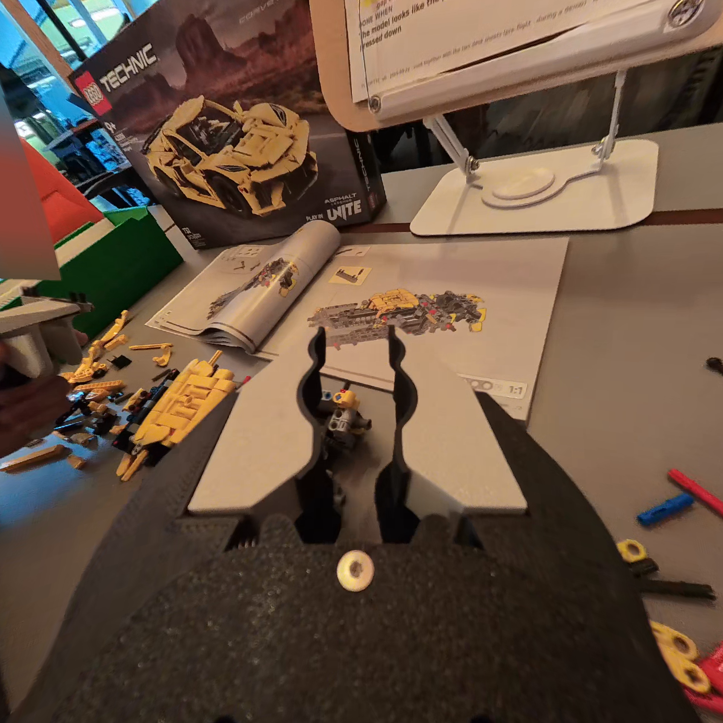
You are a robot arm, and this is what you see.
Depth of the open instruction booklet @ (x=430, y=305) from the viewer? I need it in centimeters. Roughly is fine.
28 cm
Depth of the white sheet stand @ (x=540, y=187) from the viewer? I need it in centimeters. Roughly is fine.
32 cm
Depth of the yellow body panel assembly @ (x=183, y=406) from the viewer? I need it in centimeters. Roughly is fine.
21 cm
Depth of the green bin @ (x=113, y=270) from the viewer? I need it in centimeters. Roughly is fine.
49 cm
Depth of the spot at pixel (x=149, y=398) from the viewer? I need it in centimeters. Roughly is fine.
30 cm
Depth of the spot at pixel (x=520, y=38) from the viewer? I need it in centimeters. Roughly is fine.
20 cm
